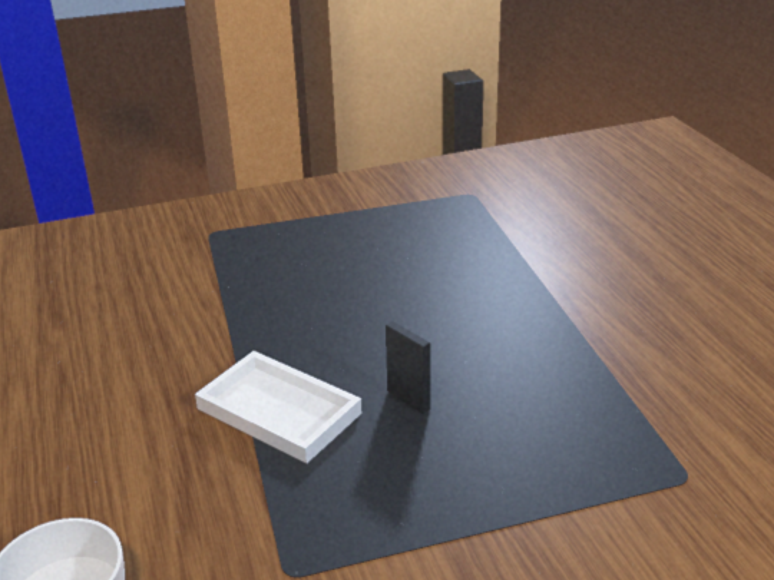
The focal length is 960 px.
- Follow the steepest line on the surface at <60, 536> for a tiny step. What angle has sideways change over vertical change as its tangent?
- 4 deg.
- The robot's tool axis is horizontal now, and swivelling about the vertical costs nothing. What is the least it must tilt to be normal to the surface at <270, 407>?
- 90 deg.
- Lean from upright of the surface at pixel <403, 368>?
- 0 deg.
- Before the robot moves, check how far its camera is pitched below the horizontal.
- 33 deg.
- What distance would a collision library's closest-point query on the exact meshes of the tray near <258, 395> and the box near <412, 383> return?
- 3.8 cm.
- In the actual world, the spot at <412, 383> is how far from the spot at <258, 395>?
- 14.9 cm.
